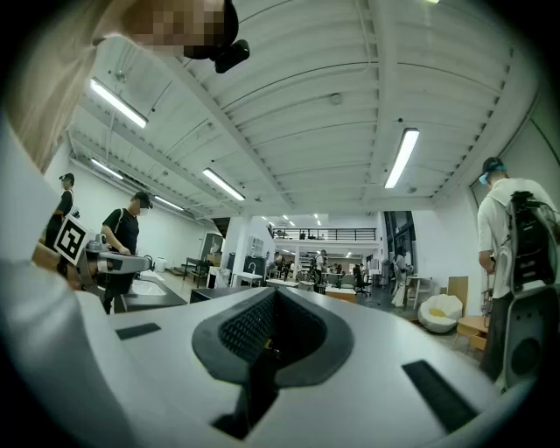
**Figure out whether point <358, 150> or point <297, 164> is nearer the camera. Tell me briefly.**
Going with point <358, 150>.

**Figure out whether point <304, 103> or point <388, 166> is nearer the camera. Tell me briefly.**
Going with point <304, 103>.

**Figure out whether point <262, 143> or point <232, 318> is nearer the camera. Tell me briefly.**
Going with point <232, 318>.

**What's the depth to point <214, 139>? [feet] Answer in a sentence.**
It's about 6.2 feet away.

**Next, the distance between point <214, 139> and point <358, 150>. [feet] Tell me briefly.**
7.5 feet

